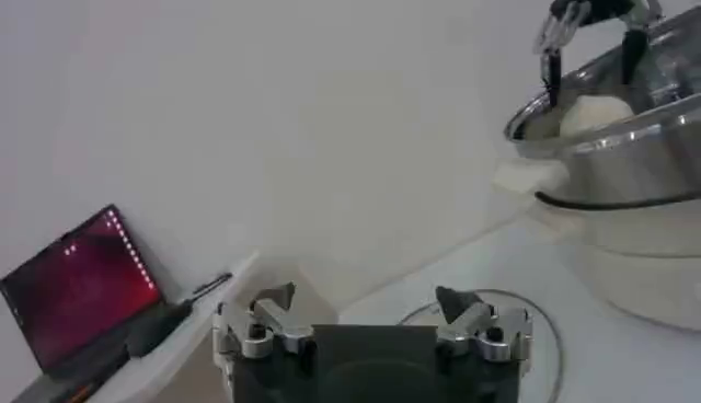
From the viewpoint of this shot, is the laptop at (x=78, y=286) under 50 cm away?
no
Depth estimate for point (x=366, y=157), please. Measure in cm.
around 68 cm
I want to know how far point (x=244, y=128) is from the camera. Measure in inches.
around 27 in
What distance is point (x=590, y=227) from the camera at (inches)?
around 13 in
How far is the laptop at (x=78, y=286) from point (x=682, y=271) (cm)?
around 101 cm
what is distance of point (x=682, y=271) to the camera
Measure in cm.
around 30 cm
